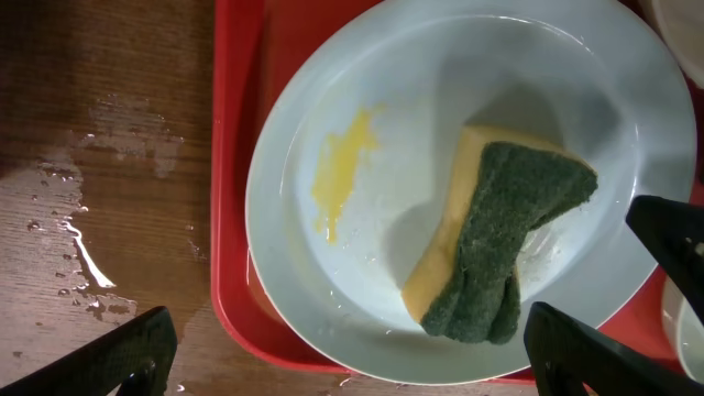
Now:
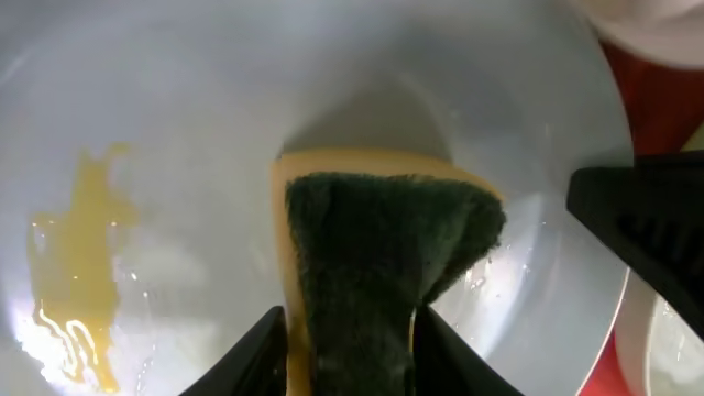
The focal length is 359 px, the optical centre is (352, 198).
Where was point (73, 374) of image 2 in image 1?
[317, 227]
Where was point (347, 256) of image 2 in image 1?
[505, 186]
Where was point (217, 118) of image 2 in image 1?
[434, 94]
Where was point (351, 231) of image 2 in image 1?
[512, 172]
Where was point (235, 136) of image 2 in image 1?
[441, 107]
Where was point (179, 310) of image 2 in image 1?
[380, 204]
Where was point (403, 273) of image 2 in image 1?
[533, 201]
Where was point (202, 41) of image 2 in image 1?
[439, 48]
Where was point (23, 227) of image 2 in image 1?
[320, 139]
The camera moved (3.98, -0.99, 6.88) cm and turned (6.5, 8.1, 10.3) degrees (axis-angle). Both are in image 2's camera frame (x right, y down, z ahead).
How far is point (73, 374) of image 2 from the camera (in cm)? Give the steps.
Same point in image 1: (317, 227)
Lens distortion: small
With the camera's turn undone = (317, 227) rotated by (-6.5, -8.1, -10.3) degrees = (274, 280)
Disparity in x = 274 - 73 = 201 px
Pixels from centre = 274 - 352 = -78 px
Depth = (focal length * move right - pixels from centre * move ahead) / disparity = (359 * 3.98 - (-78) * 6.88) / 201 = (1428.82 - (-536.64)) / 201 = 1965.46 / 201 = 9.8 cm
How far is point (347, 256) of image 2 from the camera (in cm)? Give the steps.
Same point in image 1: (505, 186)
Lens distortion: small
With the camera's turn undone = (505, 186) rotated by (-6.5, -8.1, -10.3) degrees = (447, 205)
Disparity in x = 447 - 347 = 100 px
Pixels from centre = 447 - 352 = 95 px
Depth = (focal length * move right - pixels from centre * move ahead) / disparity = (359 * 3.98 - 95 * 6.88) / 100 = (1428.82 - 653.6) / 100 = 775.22 / 100 = 7.8 cm
